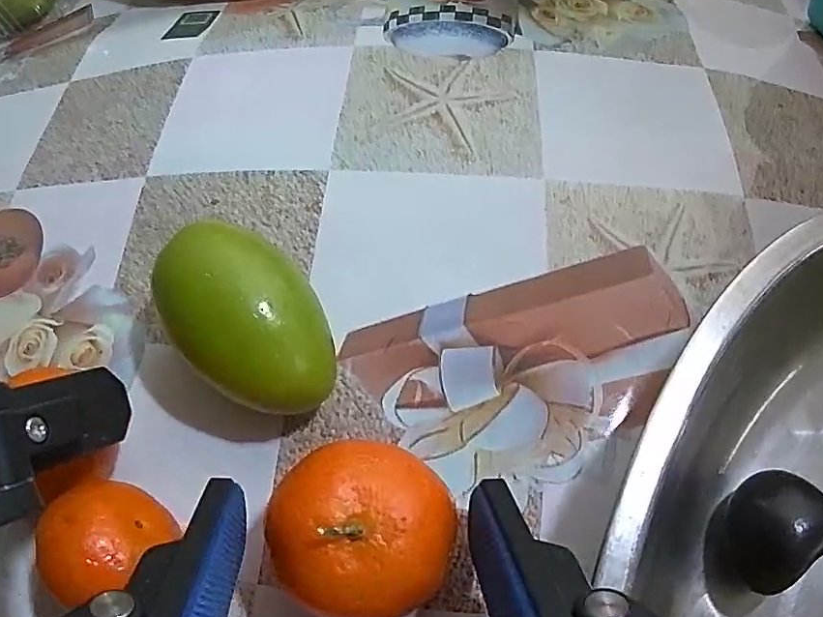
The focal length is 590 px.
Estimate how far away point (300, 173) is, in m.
0.181
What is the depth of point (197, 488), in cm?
14.7
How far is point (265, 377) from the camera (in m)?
0.132
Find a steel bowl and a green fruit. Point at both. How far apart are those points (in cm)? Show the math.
Steel bowl: pixel (813, 334), depth ~ 12.1 cm
Green fruit: pixel (238, 308), depth ~ 13.1 cm
Offset across the image ~ 14.7 cm
Depth offset = 13.1 - 12.1 = 1.0 cm
Straight-line distance = sqrt(offset across the image**2 + depth offset**2) = sqrt(14.7**2 + 1.0**2) = 14.7 cm
